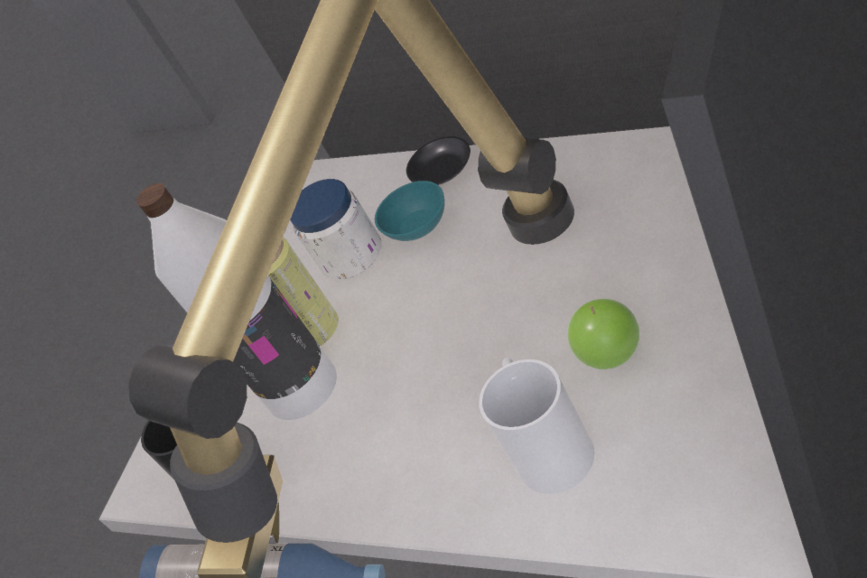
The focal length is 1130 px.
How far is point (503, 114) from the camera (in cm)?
115.4
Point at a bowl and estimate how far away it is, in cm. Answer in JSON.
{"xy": [439, 160], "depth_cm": 143.1}
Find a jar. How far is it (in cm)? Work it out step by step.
Pixel: (335, 229)
Opposite edges: (306, 248), (363, 210)
Apparent size = √((363 − 306)² + (248 − 210)²) = 69 px
Physical size ≈ 8.0 cm
Depth = focal length × physical size / apparent size = 1130 × 8.0 / 69 = 131.0 cm
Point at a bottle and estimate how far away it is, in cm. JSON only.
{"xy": [273, 326], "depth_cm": 115.0}
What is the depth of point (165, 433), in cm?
118.4
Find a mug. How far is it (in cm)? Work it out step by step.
Pixel: (545, 441)
Opposite edges: (503, 367), (574, 485)
Apparent size = √((574 − 503)² + (485 − 367)²) = 138 px
Physical size ≈ 12.8 cm
Depth = focal length × physical size / apparent size = 1130 × 12.8 / 138 = 104.8 cm
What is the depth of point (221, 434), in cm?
82.4
